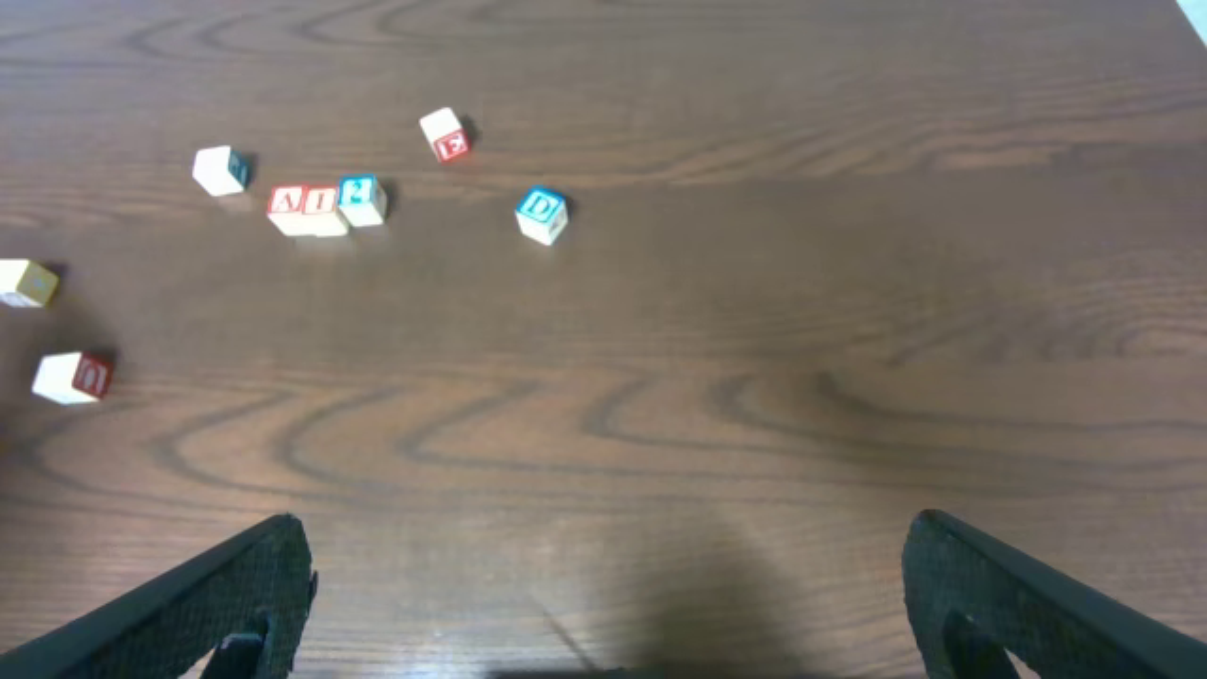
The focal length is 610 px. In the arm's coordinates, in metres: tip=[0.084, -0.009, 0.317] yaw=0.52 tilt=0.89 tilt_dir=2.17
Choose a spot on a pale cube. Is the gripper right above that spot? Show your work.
Pale cube: pixel (542, 214)
Spot straight below the gripper: (644, 621)
Error right in the image ≈ -0.074 m
Error up in the image ≈ 0.294 m
Image right, in the arm's axes = (cos(yaw), sin(yaw)) = (cos(0.52), sin(0.52)) = (0.868, 0.497)
Image up, in the arm's axes = (-sin(yaw), cos(yaw)) = (-0.497, 0.868)
Move = error right × image right + error up × image up = -0.074 × (0.868, 0.497) + 0.294 × (-0.497, 0.868) = (-0.210, 0.218) m
Target = tip + move = (0.084, -0.009) + (-0.210, 0.218) = (-0.126, 0.209) m
Length of the move = √((-0.210)² + 0.218²) = 0.303 m
Lined up (within 0.02 m)? 0.303 ≥ 0.02, so no
